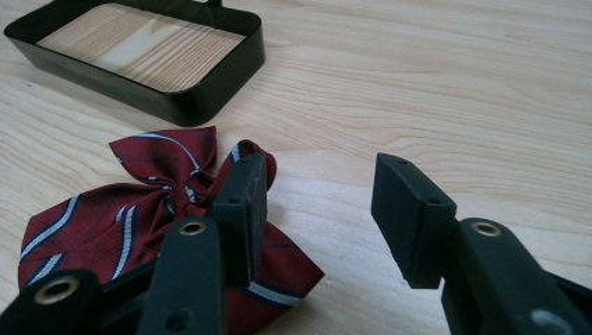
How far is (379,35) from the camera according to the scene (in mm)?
249

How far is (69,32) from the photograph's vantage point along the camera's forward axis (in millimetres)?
271

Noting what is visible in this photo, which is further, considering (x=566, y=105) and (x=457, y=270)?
(x=566, y=105)

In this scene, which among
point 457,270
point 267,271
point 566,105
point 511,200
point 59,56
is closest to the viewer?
point 457,270

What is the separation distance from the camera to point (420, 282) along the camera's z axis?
0.08 meters

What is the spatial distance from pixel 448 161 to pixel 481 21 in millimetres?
156

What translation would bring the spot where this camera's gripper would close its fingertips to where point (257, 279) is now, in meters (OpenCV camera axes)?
(-0.022, 0.034, -0.004)

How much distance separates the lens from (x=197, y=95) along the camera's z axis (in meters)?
0.18

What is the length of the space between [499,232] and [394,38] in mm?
216

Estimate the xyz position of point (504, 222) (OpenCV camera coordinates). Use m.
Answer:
(0.104, 0.028, 0.150)

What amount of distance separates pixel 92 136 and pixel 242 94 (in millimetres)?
106

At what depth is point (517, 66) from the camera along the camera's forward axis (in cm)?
21.5

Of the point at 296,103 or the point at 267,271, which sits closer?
the point at 267,271

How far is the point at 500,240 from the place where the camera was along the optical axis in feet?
0.21

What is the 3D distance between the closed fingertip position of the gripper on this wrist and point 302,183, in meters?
0.06

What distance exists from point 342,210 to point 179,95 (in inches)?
4.54

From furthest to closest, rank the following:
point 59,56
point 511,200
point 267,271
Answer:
point 59,56
point 511,200
point 267,271

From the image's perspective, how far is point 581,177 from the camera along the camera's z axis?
0.528 ft

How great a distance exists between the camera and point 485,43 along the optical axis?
23.3 cm

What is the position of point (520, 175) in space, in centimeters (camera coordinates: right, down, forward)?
(12.3, 0.4, 16.5)

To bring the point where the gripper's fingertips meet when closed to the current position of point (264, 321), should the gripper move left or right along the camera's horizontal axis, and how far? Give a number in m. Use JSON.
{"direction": "left", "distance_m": 0.020}

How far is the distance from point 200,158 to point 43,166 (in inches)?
4.44

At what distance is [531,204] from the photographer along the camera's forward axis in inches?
6.09

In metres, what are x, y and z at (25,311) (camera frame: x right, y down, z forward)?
(-0.044, 0.024, 0.049)

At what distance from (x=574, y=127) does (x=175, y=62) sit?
271mm

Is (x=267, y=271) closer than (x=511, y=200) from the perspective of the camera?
Yes

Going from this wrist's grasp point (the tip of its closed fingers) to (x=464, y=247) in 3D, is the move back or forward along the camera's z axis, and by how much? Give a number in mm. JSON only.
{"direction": "back", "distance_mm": 47}
